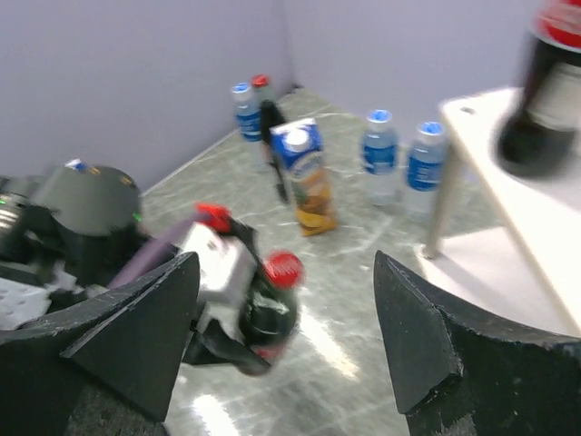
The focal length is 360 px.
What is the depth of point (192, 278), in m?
0.14
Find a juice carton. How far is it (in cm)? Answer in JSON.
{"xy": [297, 143], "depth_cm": 52.7}
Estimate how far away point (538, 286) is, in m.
0.52
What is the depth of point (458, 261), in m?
0.56
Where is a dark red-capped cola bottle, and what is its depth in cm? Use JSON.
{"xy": [269, 313], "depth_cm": 31.0}
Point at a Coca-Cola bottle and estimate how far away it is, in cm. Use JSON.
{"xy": [537, 136], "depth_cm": 26.3}
